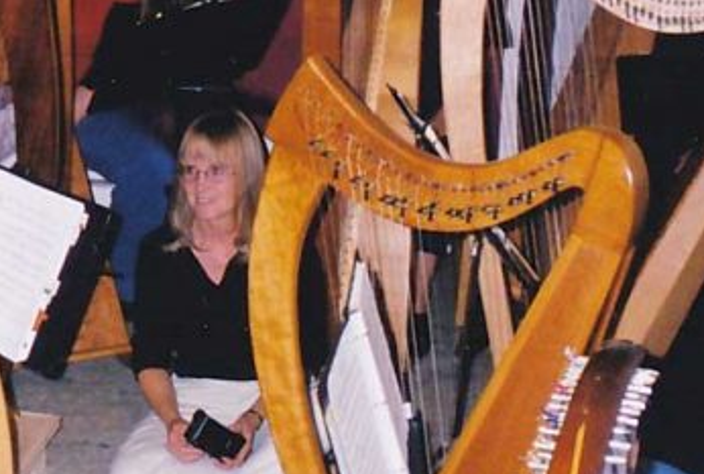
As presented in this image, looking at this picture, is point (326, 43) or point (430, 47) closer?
point (326, 43)

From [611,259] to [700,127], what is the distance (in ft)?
4.44

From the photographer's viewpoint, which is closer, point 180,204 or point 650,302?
point 650,302

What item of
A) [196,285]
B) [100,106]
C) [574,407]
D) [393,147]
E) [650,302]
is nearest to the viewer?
[574,407]

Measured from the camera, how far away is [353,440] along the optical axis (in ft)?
5.75

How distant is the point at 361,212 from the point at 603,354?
127 centimetres

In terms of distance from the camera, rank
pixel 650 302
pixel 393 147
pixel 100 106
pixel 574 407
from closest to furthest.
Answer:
pixel 574 407, pixel 393 147, pixel 650 302, pixel 100 106

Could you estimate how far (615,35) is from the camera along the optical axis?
370cm

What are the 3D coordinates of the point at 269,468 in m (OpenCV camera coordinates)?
(-0.19, 0.55, 2.89)

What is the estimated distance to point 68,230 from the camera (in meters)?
2.08

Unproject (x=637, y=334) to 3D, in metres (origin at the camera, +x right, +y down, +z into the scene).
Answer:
(0.50, 0.18, 2.26)

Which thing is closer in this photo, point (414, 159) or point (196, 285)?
point (414, 159)

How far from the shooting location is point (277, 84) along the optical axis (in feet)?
17.1

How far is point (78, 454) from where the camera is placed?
3293 millimetres

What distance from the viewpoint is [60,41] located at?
2.47 meters

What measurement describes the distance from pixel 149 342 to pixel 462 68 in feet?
3.68

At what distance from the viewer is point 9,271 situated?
2108 mm

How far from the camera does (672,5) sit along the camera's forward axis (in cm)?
222

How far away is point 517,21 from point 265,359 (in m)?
2.08

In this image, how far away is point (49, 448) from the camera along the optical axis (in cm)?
330

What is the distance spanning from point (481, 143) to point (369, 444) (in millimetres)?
885

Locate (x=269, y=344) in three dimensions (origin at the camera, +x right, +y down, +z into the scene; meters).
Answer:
(-0.12, 0.16, 1.86)

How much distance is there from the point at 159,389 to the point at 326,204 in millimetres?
607
